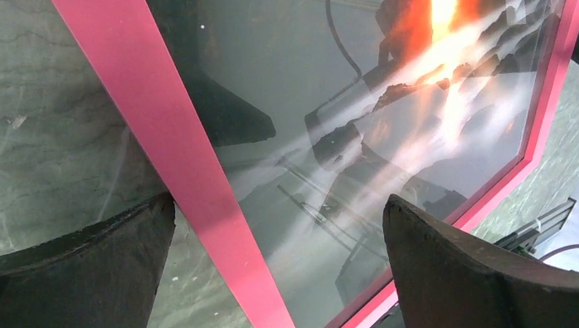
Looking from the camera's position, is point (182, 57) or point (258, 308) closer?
point (182, 57)

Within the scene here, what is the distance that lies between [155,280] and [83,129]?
5.9 centimetres

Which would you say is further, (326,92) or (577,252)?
(577,252)

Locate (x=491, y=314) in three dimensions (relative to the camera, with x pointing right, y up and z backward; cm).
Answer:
(3.9, -2.9, -6.8)

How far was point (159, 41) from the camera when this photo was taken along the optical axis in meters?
0.106

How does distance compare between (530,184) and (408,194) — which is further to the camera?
(530,184)

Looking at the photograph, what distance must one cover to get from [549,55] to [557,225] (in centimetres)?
55.4

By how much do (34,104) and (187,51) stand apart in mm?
49

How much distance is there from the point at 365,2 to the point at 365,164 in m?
0.090

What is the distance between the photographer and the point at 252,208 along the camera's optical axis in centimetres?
17.2

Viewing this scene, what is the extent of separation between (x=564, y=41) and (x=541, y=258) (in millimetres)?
607

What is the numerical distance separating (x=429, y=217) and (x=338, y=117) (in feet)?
0.258

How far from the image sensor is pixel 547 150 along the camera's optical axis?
44.8 centimetres

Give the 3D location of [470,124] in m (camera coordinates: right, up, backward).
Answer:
(0.137, 0.029, -0.267)

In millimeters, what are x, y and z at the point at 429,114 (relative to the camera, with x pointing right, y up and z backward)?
(89, 32, -226)

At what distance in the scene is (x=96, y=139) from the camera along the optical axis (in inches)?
4.89

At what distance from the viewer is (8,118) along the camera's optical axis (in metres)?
0.107

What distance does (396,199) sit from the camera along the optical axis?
13.4 centimetres

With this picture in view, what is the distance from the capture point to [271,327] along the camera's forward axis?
0.215 metres

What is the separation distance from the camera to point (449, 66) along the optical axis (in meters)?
0.215

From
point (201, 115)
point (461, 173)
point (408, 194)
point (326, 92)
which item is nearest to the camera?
point (201, 115)

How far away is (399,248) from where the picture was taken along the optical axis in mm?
125

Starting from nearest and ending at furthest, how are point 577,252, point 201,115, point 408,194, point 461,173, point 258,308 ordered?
point 201,115 → point 258,308 → point 408,194 → point 461,173 → point 577,252
